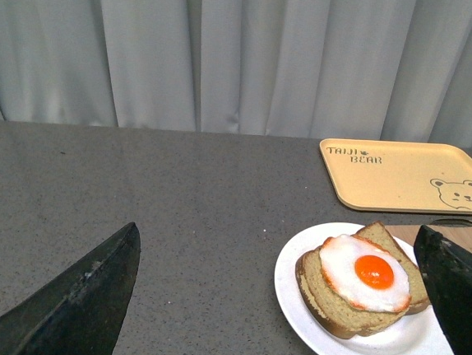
To center the gripper on the plate seen at 406,350, go left or right? Answer: right
How far ahead of your fingertips is the plate seen at 406,350, counting only the way the gripper faces? I need it in meters. Answer: about 0.114 m
wrist view, fingers at the plate seen at 406,350, up or down? Answer: down
